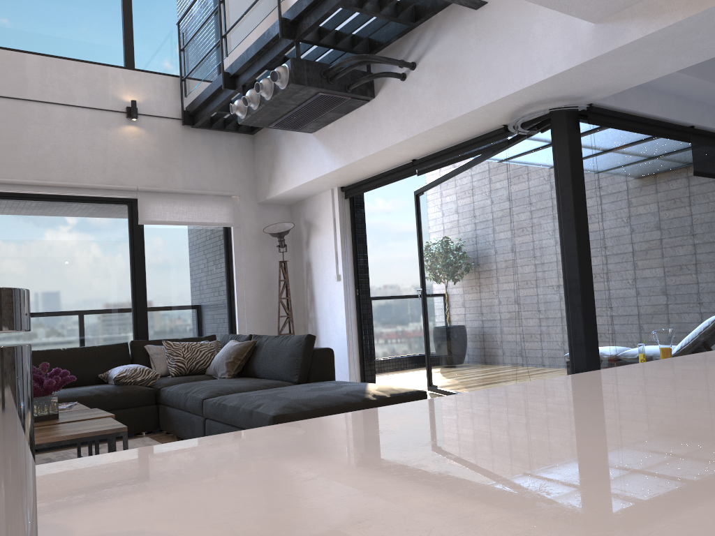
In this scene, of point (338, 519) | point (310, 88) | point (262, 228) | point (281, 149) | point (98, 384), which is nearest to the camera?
point (338, 519)

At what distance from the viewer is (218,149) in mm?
6430

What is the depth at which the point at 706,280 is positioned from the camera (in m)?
4.80

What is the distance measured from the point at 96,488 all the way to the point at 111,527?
10 centimetres

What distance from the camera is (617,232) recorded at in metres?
4.20

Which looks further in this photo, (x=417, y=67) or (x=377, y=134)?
(x=377, y=134)

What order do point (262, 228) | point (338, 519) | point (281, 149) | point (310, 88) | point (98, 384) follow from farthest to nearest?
point (262, 228), point (281, 149), point (98, 384), point (310, 88), point (338, 519)

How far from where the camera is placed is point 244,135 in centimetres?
661

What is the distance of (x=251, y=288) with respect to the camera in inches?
256

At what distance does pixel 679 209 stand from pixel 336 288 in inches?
120

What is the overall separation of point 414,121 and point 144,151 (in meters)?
2.95

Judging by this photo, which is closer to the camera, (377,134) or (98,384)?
(377,134)

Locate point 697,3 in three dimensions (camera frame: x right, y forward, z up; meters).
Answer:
(1.51, 2.75, 1.22)

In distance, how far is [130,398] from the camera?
457 cm

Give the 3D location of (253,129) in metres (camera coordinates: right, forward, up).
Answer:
(-1.09, 6.54, 1.56)

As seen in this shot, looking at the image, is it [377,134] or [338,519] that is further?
[377,134]

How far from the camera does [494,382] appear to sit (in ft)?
16.5

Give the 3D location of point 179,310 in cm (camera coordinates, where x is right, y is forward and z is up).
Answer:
(-177, 615, -32)

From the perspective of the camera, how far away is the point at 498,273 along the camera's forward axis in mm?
4867

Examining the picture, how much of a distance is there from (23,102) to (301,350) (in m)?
3.46

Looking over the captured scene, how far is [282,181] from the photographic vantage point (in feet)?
20.1

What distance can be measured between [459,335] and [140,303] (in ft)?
9.92

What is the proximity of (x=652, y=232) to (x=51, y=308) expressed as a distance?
4999 millimetres
